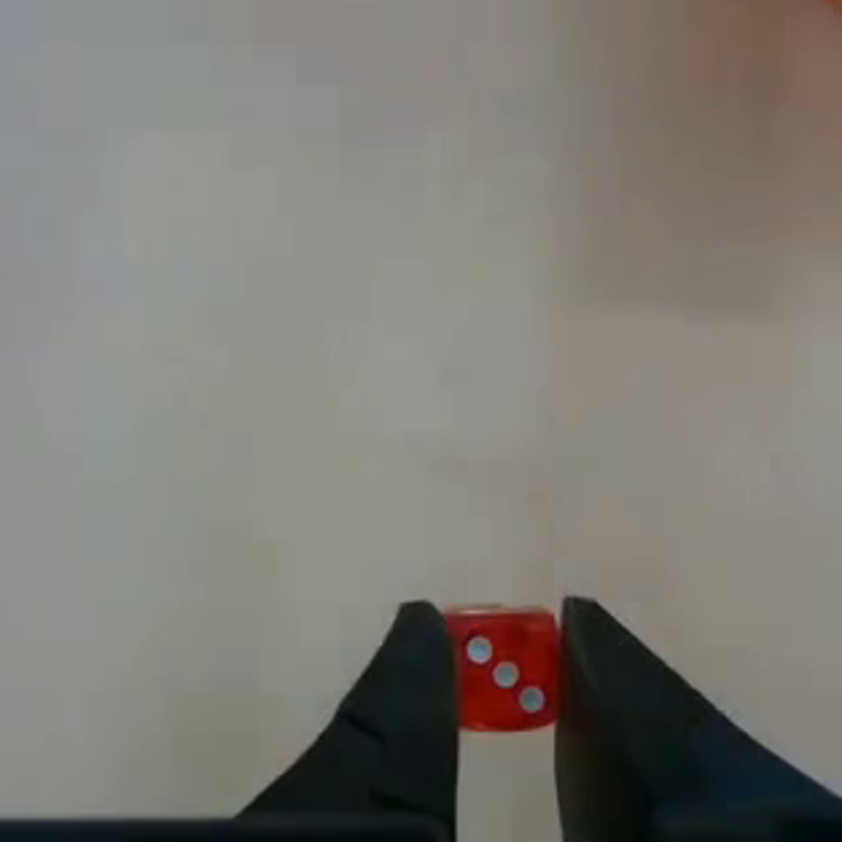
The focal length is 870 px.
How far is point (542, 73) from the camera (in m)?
0.199
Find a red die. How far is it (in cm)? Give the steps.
Location: (504, 636)
Edge pixels: (503, 606), (503, 730)
Span in pixels = 730 - 606 = 124 px
Actual span: about 1.4 cm
Depth = focal length * actual span / span in pixels = 870 * 1.4 / 124 = 9.8 cm
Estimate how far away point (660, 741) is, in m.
0.070
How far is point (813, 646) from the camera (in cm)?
18.2
